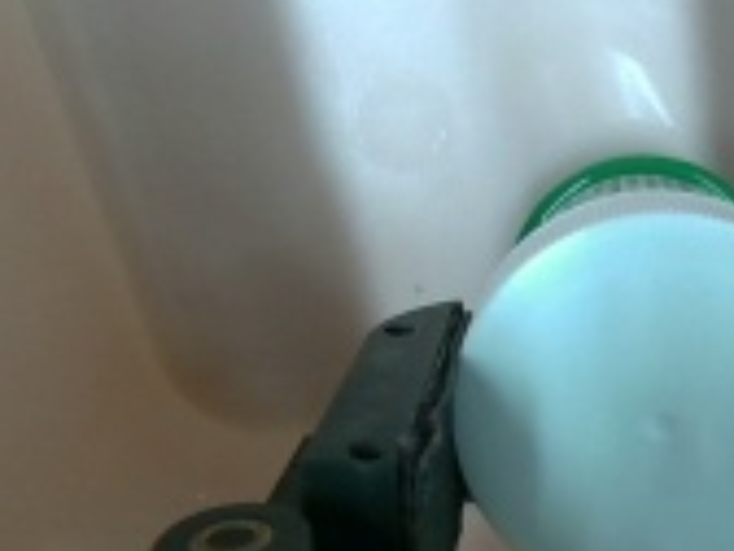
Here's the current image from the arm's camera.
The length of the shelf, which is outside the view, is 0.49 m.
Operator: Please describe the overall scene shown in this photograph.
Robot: A dark gripper finger is positioned against a rounded, pale blue object, behind which a green rim is visible. Beneath them is a smooth, whitish tray-like surface with a rounded corner, crossed by soft shadows. A tan surface lies along the left side and the lower left.
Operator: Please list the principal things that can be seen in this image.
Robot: A dark gripper finger, a rounded pale blue object, a green rim, a whitish tray-like surface and a tan surface are in view.
Operator: How much distance separates the camera from pixel (631, 220) (cm)?
Robot: The camera is 7.4 cm from pixel (631, 220).
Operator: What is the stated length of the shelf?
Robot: 0.49 m
Operator: depth from camera for the point at pixel (661, 435)
Answer in cm.
Robot: Looks like 7.7 cm.
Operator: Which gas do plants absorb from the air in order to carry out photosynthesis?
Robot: Carbon dioxide
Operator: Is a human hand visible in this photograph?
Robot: No, none is visible.
